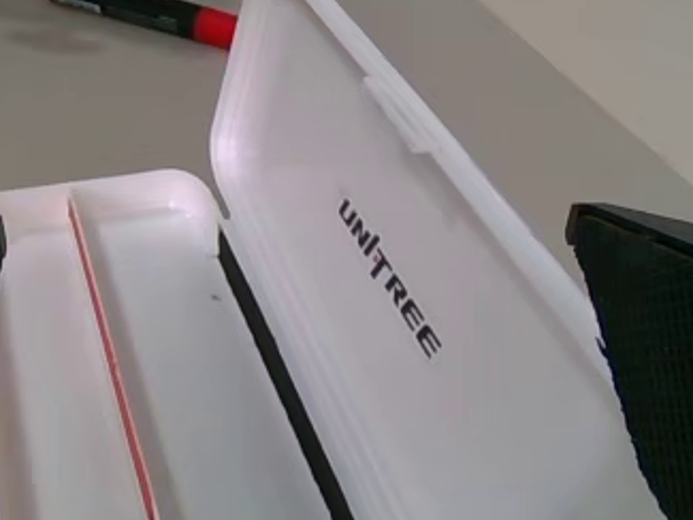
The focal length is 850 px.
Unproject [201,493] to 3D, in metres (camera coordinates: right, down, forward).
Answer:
(-0.042, 0.066, 0.244)

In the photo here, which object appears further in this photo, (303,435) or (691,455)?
(303,435)

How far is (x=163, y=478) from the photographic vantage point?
24.5cm

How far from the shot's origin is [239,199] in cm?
27.5

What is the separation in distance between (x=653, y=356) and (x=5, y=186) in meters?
0.276

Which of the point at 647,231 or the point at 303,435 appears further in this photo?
the point at 303,435

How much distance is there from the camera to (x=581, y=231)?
0.107 metres

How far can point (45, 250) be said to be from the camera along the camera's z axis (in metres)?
0.294

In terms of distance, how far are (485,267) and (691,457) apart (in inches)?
4.19

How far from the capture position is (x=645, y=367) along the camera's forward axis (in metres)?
0.091

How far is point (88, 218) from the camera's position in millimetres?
301

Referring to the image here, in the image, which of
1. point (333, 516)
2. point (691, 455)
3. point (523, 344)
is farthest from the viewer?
point (333, 516)

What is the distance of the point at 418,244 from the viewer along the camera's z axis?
209mm

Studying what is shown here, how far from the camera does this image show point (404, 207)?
0.213 m

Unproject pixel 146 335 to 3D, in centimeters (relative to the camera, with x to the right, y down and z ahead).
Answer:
(-6.7, 2.6, 28.1)

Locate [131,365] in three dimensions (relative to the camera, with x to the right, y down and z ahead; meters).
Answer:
(-0.070, 0.034, 0.272)

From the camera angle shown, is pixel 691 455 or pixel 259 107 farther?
pixel 259 107

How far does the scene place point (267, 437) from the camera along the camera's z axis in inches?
10.35

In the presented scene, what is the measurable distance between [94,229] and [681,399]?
25.2 centimetres

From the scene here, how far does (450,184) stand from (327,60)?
63 mm

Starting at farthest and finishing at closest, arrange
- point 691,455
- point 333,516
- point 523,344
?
point 333,516 > point 523,344 > point 691,455

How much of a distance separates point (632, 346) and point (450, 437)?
0.118m

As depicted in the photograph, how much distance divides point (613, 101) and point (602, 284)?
37.8 centimetres
